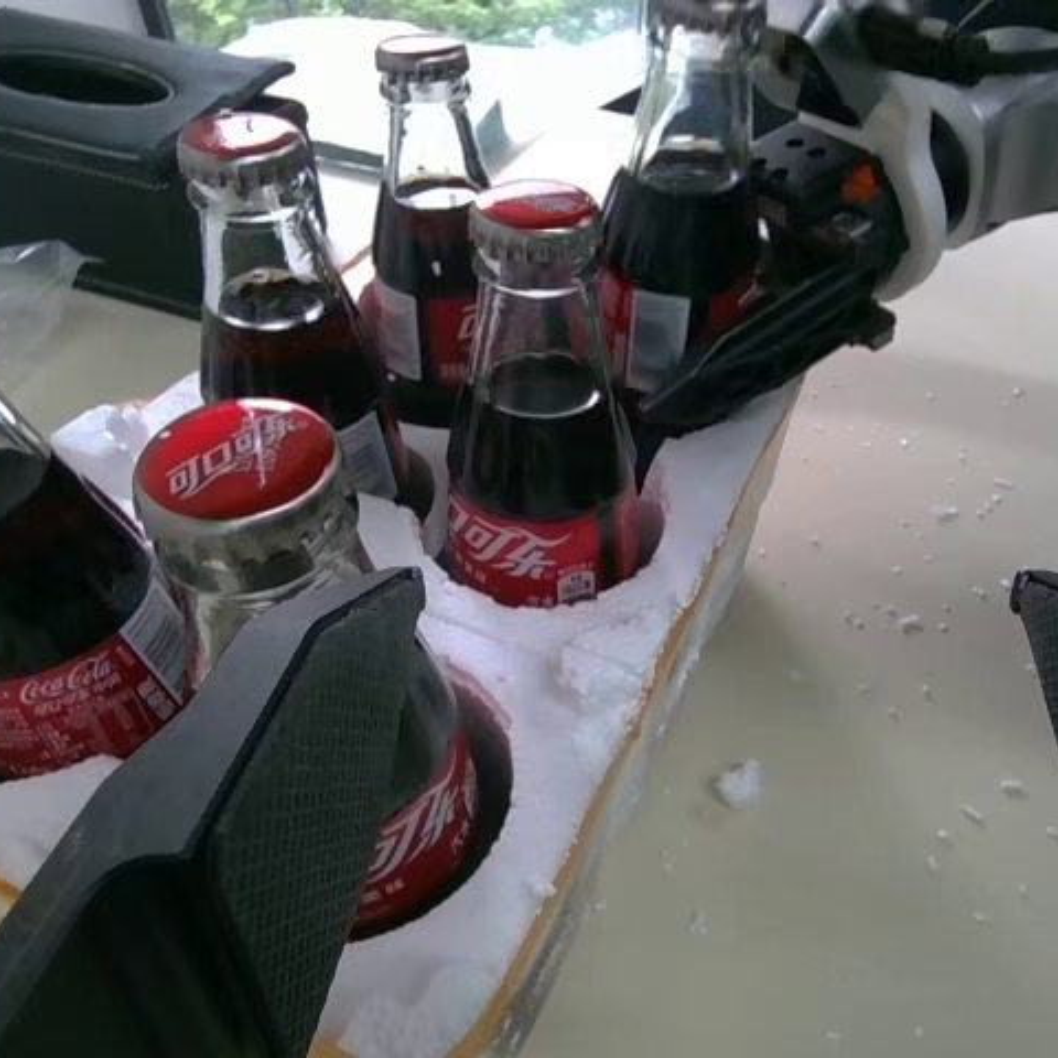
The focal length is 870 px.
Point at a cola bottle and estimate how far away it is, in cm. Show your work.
Position in the image: (281, 325)
Edges: (201, 359), (351, 302)
Size in pixels = √((351 − 201)² + (359 − 302)²) = 160 px
True size ≈ 4.0 cm
Distance = focal length × true size ÷ size in pixels = 870 × 4.0 ÷ 160 = 21.8 cm
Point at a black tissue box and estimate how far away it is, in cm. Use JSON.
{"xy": [60, 115], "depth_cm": 40.7}
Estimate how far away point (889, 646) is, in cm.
32.5
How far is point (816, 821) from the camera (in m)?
0.27
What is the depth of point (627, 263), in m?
0.24
